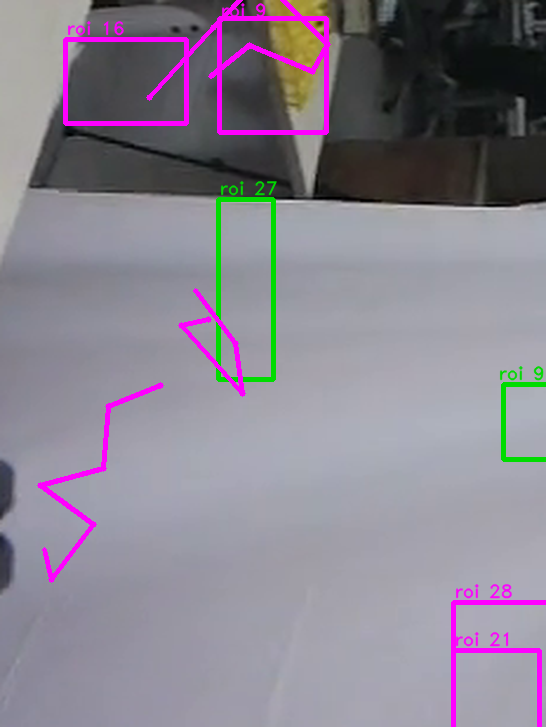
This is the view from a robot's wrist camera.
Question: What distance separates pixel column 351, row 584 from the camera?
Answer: 1.118 meters

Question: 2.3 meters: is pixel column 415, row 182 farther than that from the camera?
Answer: Yes

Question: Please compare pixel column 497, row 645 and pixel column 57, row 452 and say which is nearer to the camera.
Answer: Pixel column 497, row 645

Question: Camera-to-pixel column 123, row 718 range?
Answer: 1.098 meters

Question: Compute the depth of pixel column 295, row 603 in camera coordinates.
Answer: 1.121 meters

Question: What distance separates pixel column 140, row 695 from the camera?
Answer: 1.106 meters

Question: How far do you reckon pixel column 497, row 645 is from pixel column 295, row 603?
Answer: 0.197 meters

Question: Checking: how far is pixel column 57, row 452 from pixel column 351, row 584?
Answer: 0.358 meters

